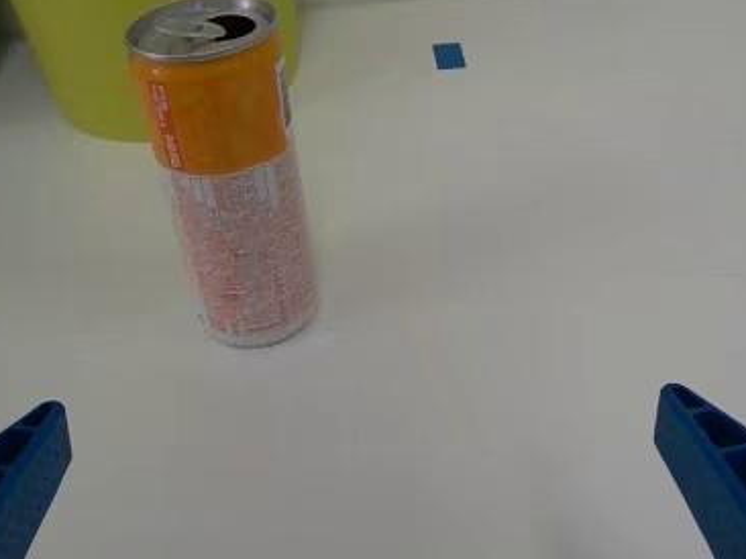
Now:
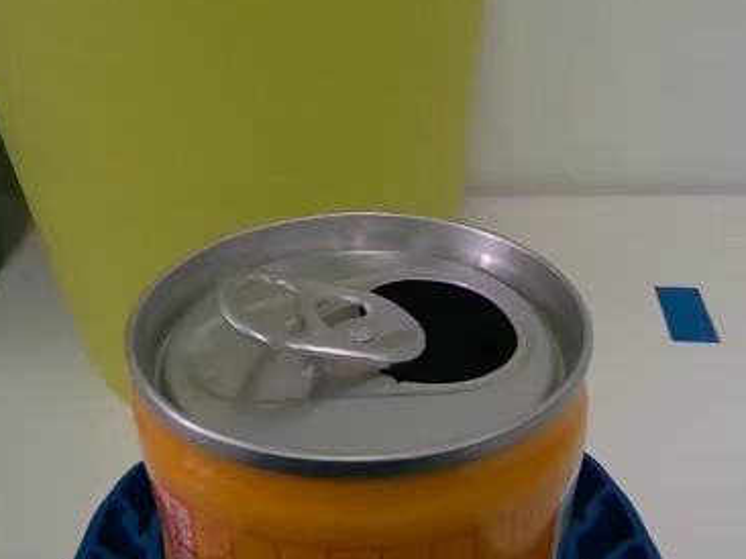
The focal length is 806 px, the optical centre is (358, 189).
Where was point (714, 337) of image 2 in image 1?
[463, 65]
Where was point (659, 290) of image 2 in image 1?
[434, 46]
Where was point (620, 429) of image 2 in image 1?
[398, 113]
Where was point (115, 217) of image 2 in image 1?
[75, 2]
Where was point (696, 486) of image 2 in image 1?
[437, 131]
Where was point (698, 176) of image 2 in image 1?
out of view
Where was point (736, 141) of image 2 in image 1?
out of view
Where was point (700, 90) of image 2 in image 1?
out of view
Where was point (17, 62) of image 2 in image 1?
out of view
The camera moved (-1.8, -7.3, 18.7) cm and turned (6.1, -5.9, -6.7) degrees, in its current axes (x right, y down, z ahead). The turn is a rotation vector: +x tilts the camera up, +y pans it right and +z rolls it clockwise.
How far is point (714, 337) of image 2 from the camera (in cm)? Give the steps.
Match in image 1: (463, 65)
Lens distortion: small
Corrected for the turn = (463, 65) rotated by (-6.1, 5.9, 6.7) degrees = (556, 168)
Shift in y = 168 - 337 = -169 px
Pixels from centre = 168 - 189 = -21 px
Depth = (focal length * move down - pixels from centre * move ahead) / shift = (806 * (-7.3) - (-21) * 18.7) / (-169) = (-5883.8 - (-392.7)) / (-169) = -5491.1 / (-169) = 32.5 cm
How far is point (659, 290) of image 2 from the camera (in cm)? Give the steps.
Match in image 1: (434, 46)
Lens distortion: small
Corrected for the turn = (434, 46) rotated by (-6.1, 5.9, 6.7) degrees = (529, 146)
Shift in y = 146 - 290 = -144 px
Pixels from centre = 146 - 189 = -43 px
Depth = (focal length * move down - pixels from centre * move ahead) / shift = (806 * (-7.3) - (-43) * 18.7) / (-144) = (-5883.8 - (-804.1)) / (-144) = -5079.7 / (-144) = 35.3 cm
